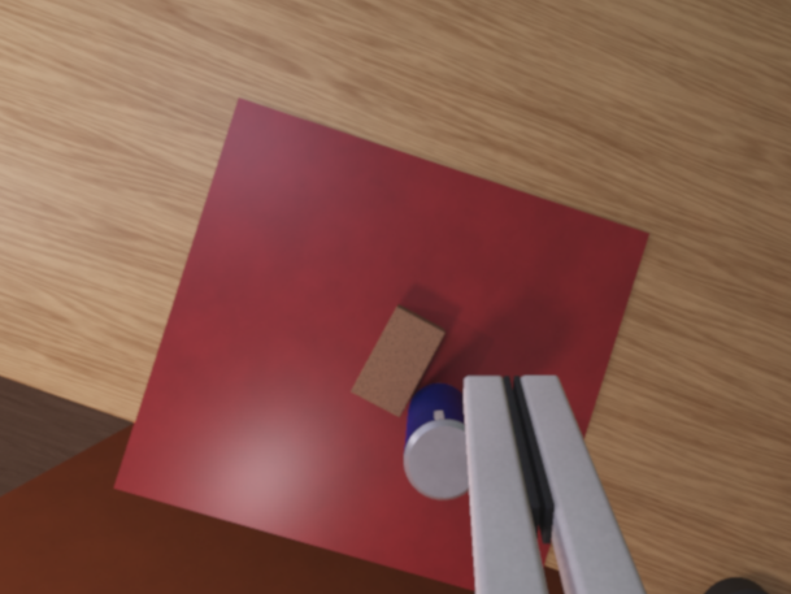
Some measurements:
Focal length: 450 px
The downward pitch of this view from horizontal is 85°.
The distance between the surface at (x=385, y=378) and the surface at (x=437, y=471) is 0.117 m.
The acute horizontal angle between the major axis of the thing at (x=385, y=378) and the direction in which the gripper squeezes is 61°.
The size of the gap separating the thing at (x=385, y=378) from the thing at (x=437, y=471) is 0.005 m.
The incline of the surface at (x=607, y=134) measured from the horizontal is 0°.
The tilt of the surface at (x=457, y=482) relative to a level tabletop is 0°.
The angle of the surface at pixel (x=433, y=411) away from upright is 0°.
